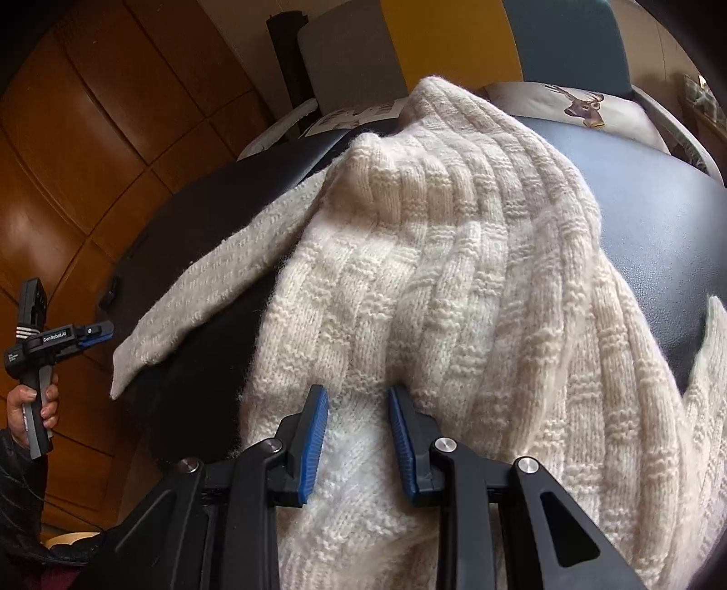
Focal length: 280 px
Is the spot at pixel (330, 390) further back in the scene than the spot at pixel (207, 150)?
no

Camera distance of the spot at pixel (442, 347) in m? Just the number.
0.11

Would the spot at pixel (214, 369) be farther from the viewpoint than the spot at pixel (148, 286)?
no

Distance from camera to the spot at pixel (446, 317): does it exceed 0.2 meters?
no

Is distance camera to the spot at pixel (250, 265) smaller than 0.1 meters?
no

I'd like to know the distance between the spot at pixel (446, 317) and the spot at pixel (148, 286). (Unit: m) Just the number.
0.53

